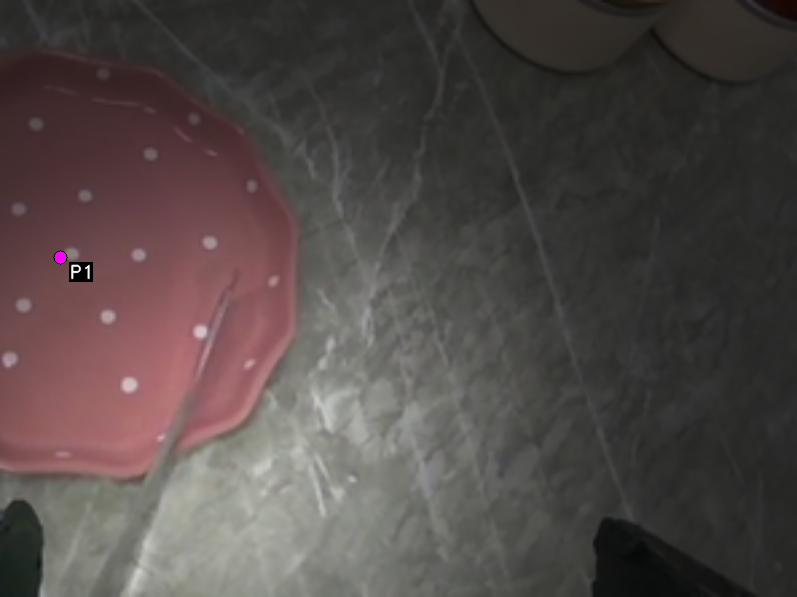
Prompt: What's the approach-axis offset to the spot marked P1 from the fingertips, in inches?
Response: 9.6

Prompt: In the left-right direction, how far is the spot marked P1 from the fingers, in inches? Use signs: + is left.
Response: +5.0

